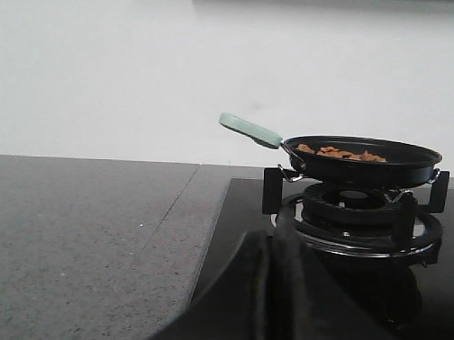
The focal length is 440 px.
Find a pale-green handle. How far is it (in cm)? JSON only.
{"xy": [249, 129], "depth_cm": 40.5}
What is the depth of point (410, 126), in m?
0.742
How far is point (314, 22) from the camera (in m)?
0.695
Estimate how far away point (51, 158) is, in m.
0.729
